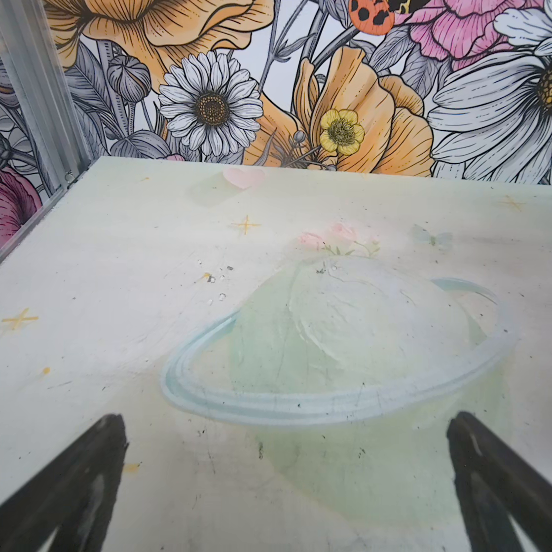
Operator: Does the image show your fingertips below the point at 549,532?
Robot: no
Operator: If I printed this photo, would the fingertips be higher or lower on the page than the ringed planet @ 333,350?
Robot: lower
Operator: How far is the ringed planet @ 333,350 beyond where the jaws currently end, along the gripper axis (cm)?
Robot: 12.2
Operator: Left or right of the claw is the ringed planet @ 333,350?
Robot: right
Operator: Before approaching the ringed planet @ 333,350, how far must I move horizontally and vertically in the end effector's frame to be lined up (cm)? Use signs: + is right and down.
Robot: [3.5, 8.4]
